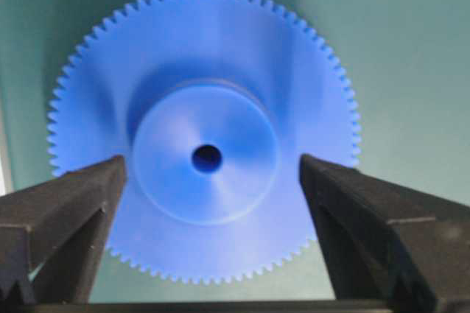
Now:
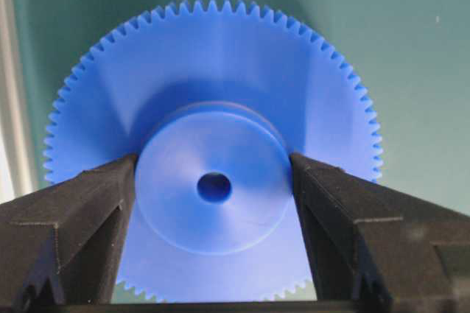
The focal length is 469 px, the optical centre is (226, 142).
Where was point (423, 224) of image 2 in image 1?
on the gripper
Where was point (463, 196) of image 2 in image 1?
out of view
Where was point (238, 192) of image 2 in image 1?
[229, 163]
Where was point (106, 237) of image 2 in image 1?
on the gripper
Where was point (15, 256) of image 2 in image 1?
on the gripper
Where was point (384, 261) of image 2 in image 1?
on the gripper
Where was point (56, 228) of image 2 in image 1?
on the gripper
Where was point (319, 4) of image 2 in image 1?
out of view
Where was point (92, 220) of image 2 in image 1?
on the gripper
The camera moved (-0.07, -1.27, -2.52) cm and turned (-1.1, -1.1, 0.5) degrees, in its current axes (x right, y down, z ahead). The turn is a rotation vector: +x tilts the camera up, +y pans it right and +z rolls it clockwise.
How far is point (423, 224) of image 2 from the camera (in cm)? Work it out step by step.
Same point in image 1: it moves with the camera, so can't triangulate
Depth by eye ≈ 9.6 cm
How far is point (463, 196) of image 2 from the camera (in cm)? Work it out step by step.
Same point in image 1: out of view, so can't triangulate
Depth by eye ≈ 23.0 cm
